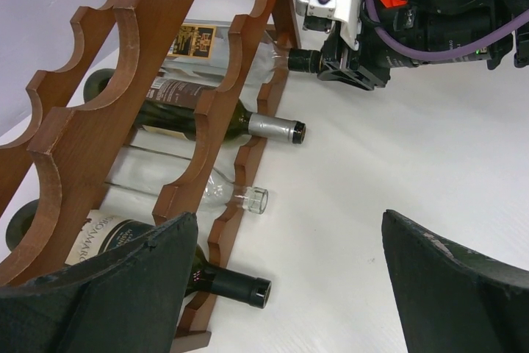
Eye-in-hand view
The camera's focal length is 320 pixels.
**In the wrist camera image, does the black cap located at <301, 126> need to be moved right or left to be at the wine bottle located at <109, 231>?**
left

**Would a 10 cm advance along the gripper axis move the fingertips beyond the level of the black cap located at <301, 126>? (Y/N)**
N.

